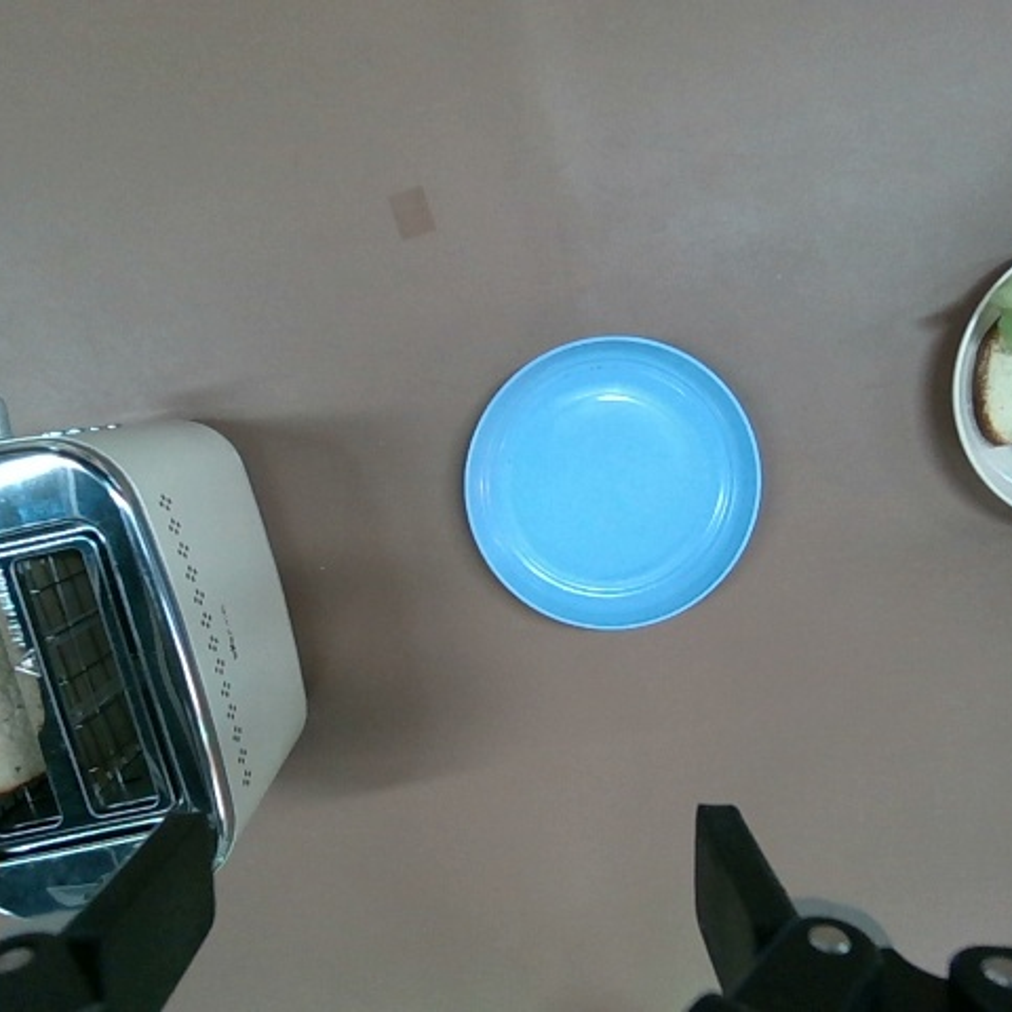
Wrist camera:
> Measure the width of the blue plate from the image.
Probably around 19.9 cm.
